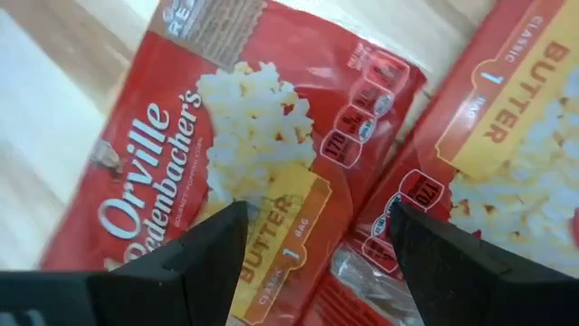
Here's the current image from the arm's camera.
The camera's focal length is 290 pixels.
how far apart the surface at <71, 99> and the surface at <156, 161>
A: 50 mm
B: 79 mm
A
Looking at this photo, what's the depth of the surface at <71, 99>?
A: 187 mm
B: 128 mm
B
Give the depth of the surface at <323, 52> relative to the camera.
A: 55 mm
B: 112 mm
B
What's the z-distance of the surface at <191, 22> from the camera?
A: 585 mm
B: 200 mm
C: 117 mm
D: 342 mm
C
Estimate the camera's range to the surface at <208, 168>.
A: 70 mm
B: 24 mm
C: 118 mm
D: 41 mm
C
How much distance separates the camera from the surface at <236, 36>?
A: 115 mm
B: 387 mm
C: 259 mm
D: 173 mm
A
